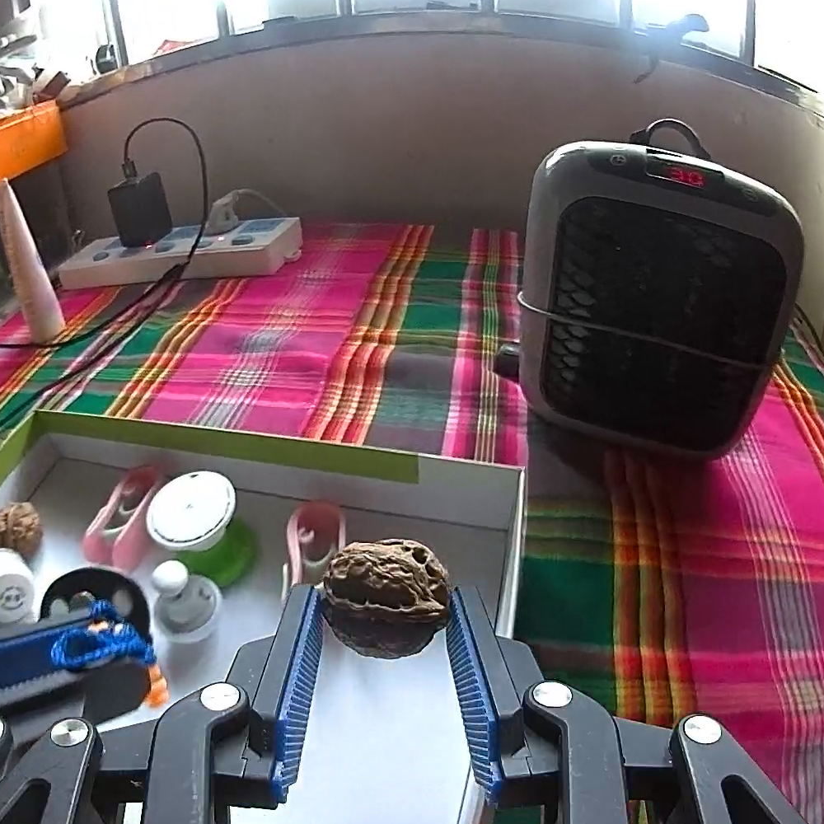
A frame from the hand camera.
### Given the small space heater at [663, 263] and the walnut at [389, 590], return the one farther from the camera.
the small space heater

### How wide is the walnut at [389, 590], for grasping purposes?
0.028 m

